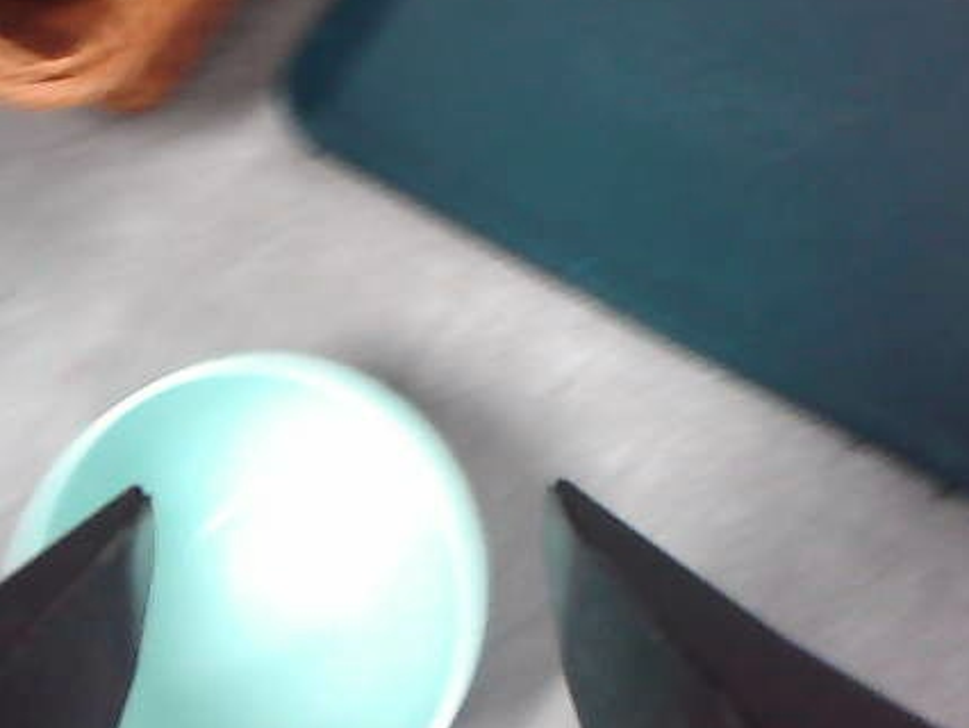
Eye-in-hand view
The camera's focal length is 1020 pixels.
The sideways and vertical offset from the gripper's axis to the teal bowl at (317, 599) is 1 cm left and 13 cm down.
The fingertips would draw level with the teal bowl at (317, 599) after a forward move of 14 cm.
